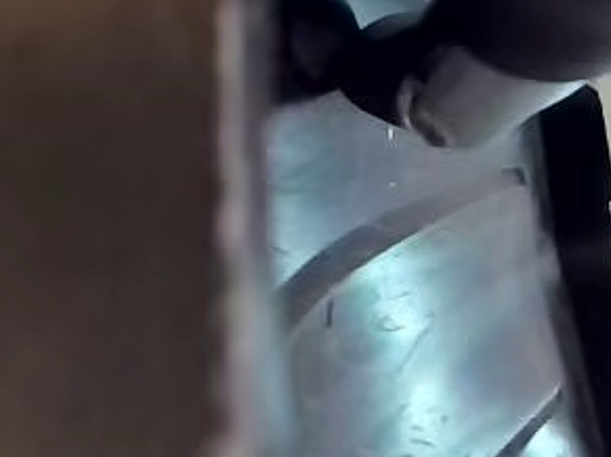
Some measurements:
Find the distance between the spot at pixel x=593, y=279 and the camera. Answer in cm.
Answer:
23.5
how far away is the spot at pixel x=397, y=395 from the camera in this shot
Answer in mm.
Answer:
126
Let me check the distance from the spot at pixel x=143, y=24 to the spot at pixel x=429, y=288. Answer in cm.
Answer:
10.3
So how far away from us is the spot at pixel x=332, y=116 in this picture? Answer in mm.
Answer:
109
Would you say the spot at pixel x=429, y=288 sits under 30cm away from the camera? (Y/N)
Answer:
Y
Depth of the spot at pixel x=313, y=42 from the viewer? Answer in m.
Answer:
0.097
